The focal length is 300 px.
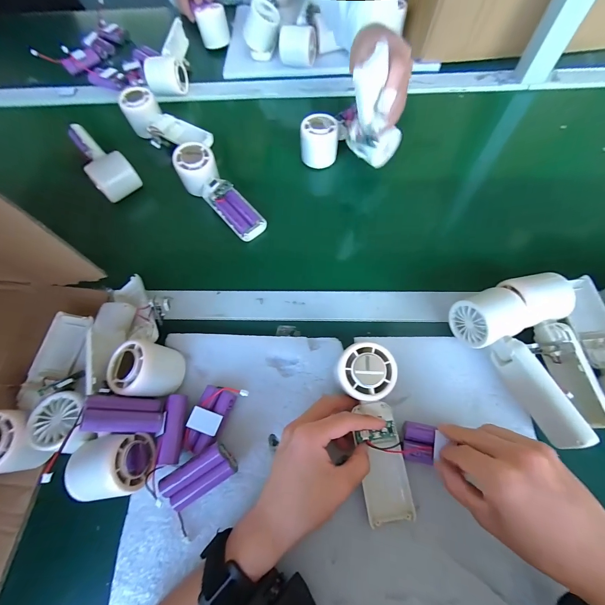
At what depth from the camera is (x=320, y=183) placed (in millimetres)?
516

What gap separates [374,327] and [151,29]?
2.747 ft

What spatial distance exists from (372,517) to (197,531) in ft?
0.55

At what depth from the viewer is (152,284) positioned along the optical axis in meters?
0.57

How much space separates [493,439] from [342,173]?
42.8 centimetres

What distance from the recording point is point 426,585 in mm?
246

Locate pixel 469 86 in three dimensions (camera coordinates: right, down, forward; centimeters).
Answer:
(30.4, -39.2, 55.2)

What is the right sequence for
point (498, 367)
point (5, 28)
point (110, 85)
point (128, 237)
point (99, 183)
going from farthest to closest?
point (5, 28) → point (110, 85) → point (128, 237) → point (99, 183) → point (498, 367)

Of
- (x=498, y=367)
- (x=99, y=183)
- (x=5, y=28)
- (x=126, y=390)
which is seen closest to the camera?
(x=126, y=390)

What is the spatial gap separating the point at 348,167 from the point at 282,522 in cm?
48.2

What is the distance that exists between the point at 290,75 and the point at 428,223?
555mm

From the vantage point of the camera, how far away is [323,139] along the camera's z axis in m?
0.45

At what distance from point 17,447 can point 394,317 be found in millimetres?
407

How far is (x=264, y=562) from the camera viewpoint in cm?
22.0

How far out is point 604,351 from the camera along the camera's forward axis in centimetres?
30.7

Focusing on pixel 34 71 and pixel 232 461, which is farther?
pixel 34 71

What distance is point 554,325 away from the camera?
0.31 meters

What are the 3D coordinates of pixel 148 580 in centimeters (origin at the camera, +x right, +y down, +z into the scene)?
(-14.2, 25.7, 26.8)

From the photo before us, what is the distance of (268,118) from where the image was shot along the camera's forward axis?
2.904 feet

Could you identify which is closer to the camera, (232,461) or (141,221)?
(232,461)

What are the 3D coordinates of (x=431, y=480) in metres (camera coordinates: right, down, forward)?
(0.125, 0.173, 0.283)

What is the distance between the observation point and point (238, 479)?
11.62 inches
